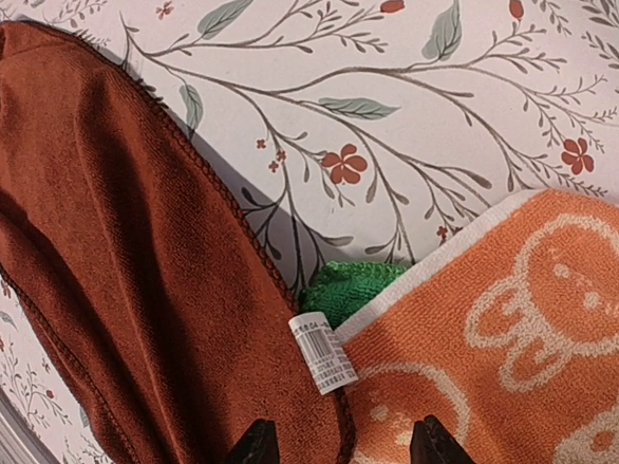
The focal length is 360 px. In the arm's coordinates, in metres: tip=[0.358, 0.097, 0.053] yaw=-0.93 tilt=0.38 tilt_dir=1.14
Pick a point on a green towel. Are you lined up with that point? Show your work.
Green towel: at (341, 288)
Where the gripper would land: (350, 414)
Gap right in the image ≈ -0.006 m
Gap up in the image ≈ 0.035 m
Image right, in the arm's axes = (cos(yaw), sin(yaw)) = (cos(-0.93), sin(-0.93)) = (0.598, -0.802)
Image up, in the arm's axes = (-sin(yaw), cos(yaw)) = (0.802, 0.598)
Move = gap right × image right + gap up × image up = -0.006 × (0.598, -0.802) + 0.035 × (0.802, 0.598) = (0.024, 0.026) m
Goal = tip + move = (0.358, 0.097) + (0.024, 0.026) = (0.382, 0.123) m
Length of the move = √(0.024² + 0.026²) = 0.035 m
Lined up (within 0.02 m)? 0.035 ≥ 0.02, so no
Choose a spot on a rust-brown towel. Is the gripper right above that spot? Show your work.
Rust-brown towel: at (158, 307)
Where the gripper would land: (350, 414)
Gap right in the image ≈ -0.091 m
Gap up in the image ≈ 0.023 m
Image right, in the arm's axes = (cos(yaw), sin(yaw)) = (cos(-0.93), sin(-0.93)) = (0.598, -0.802)
Image up, in the arm's axes = (-sin(yaw), cos(yaw)) = (0.802, 0.598)
Move = gap right × image right + gap up × image up = -0.091 × (0.598, -0.802) + 0.023 × (0.802, 0.598) = (-0.036, 0.087) m
Goal = tip + move = (0.358, 0.097) + (-0.036, 0.087) = (0.322, 0.184) m
Length of the move = √((-0.036)² + 0.087²) = 0.094 m
Lined up (within 0.02 m)? 0.094 ≥ 0.02, so no
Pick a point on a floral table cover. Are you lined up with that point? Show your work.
Floral table cover: at (364, 124)
Where the gripper would land: (350, 414)
Gap right in the image ≈ 0.002 m
Gap up in the image ≈ 0.095 m
Image right, in the arm's axes = (cos(yaw), sin(yaw)) = (cos(-0.93), sin(-0.93)) = (0.598, -0.802)
Image up, in the arm's axes = (-sin(yaw), cos(yaw)) = (0.802, 0.598)
Move = gap right × image right + gap up × image up = 0.002 × (0.598, -0.802) + 0.095 × (0.802, 0.598) = (0.077, 0.055) m
Goal = tip + move = (0.358, 0.097) + (0.077, 0.055) = (0.435, 0.152) m
Length of the move = √(0.077² + 0.055²) = 0.095 m
Lined up (within 0.02 m)? 0.095 ≥ 0.02, so no
